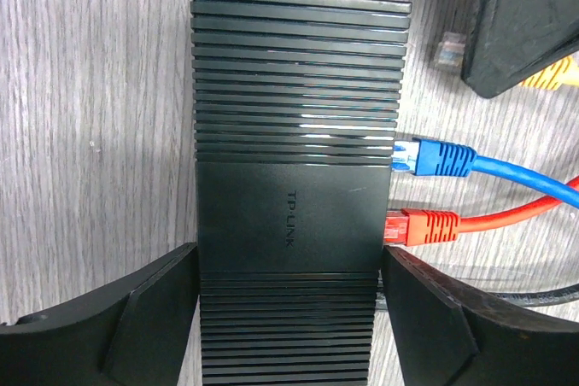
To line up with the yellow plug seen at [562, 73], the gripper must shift right.
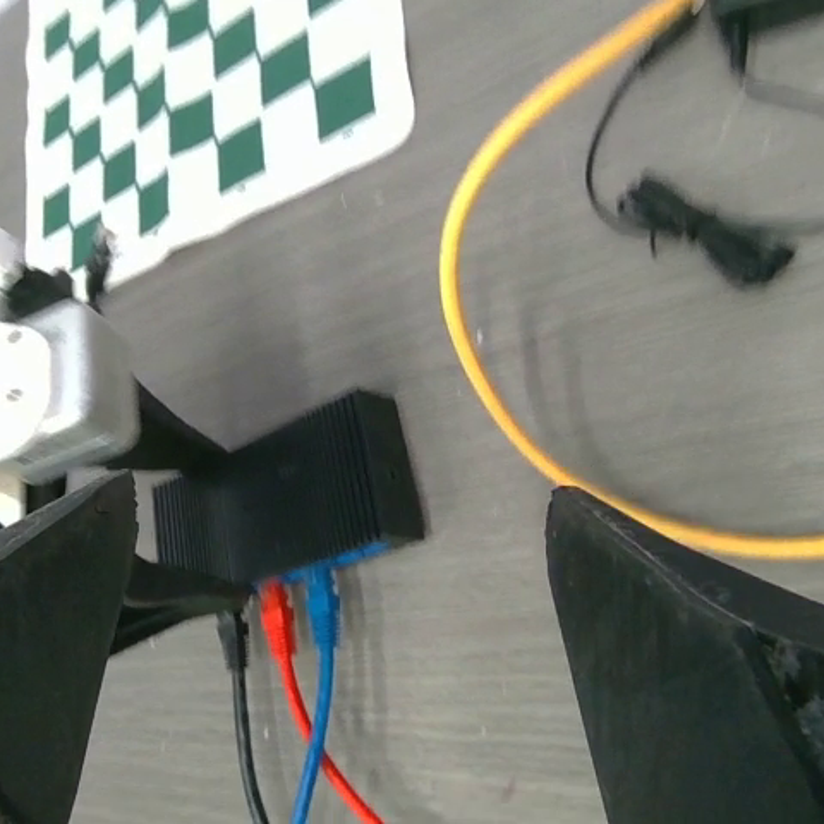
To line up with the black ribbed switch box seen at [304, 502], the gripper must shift left.
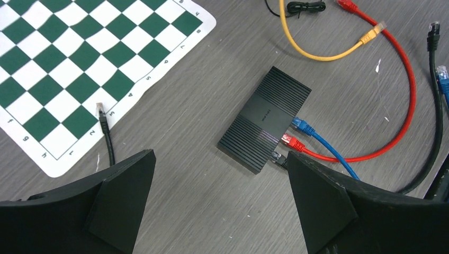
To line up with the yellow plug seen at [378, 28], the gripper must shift right.
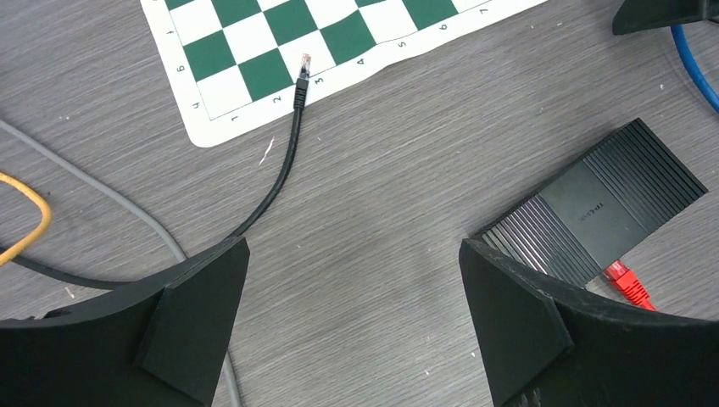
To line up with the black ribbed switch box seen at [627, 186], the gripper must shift right.
